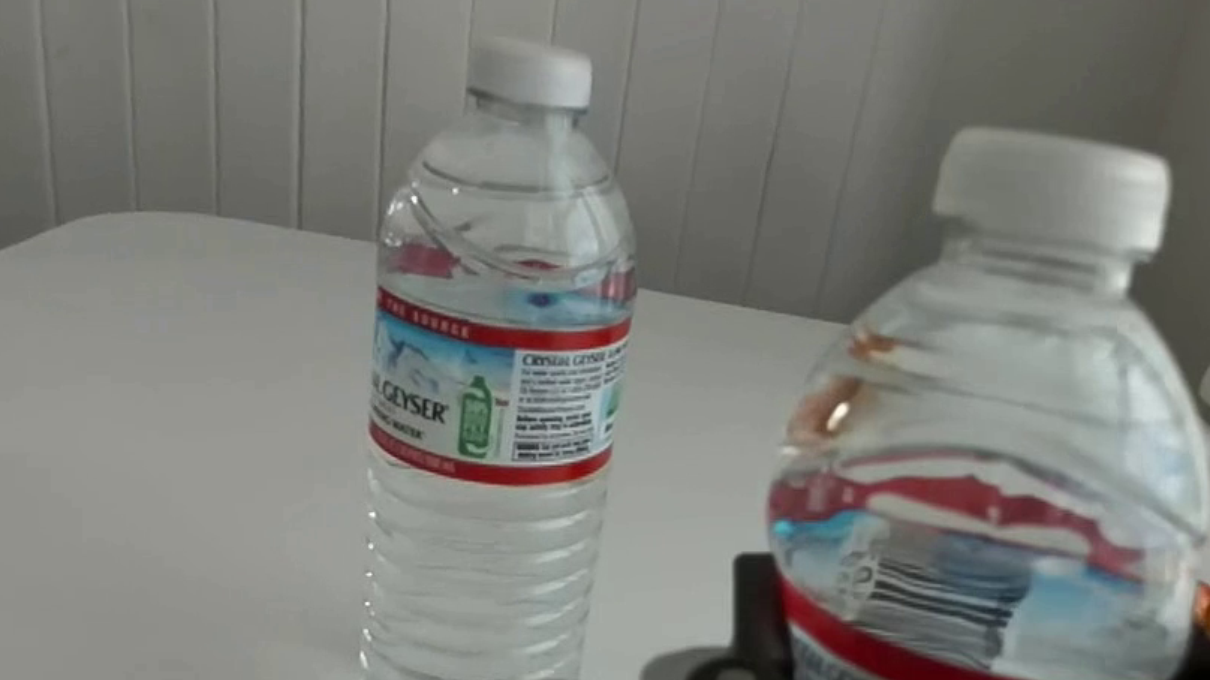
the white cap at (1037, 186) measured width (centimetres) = 1.1
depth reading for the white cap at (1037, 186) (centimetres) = 12.6
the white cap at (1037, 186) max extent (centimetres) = 2.6
